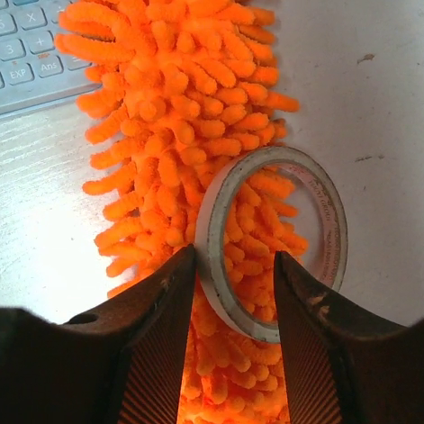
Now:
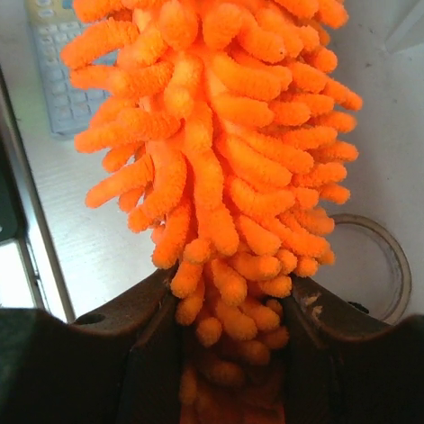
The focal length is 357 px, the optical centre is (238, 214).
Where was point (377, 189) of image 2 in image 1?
out of view
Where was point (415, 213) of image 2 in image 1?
out of view
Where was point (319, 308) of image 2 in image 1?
on the gripper
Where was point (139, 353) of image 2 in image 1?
on the gripper
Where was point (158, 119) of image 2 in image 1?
moved
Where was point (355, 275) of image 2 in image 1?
[404, 299]
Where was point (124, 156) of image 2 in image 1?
moved
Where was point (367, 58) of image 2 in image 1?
out of view
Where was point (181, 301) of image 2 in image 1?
moved
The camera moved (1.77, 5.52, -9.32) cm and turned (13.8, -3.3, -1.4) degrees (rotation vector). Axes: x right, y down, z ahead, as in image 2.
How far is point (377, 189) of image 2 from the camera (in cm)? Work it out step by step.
Match in image 1: out of view, so can't triangulate
Depth by eye ≈ 29.7 cm
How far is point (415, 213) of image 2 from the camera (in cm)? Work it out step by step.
Match in image 1: out of view, so can't triangulate
Depth by eye ≈ 29.7 cm
